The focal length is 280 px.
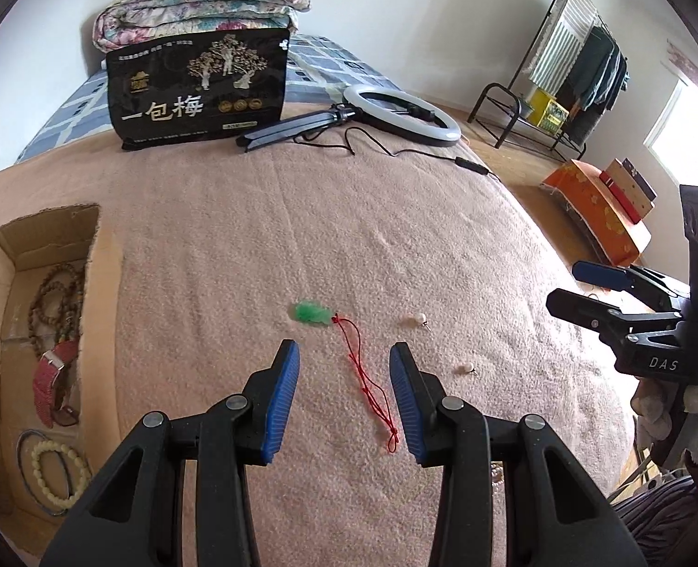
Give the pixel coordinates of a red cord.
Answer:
(368, 384)

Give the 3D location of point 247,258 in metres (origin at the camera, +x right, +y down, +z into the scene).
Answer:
(-0.086, -0.021, 0.232)

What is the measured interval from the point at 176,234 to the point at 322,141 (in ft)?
0.795

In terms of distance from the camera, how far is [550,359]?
0.259m

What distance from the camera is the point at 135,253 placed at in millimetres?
202

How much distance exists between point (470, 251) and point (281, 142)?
0.278m

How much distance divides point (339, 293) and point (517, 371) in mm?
195

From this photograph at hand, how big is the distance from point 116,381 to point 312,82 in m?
0.680

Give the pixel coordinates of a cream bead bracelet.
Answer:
(57,464)

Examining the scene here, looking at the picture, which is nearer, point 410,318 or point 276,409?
point 276,409

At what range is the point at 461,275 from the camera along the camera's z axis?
287 mm

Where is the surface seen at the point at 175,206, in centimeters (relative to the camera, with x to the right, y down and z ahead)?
(-17.4, -7.7, 24.1)

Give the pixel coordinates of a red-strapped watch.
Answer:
(53,382)

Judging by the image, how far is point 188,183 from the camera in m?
0.261

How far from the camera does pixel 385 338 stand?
225 mm

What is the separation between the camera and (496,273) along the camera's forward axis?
0.306 m

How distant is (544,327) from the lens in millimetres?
286

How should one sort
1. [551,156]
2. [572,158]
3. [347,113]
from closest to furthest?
[347,113] < [551,156] < [572,158]

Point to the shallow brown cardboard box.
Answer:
(40, 271)

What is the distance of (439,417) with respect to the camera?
0.073 m

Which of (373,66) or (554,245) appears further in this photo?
(373,66)

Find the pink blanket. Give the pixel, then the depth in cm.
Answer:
[388,217], 30.8 cm
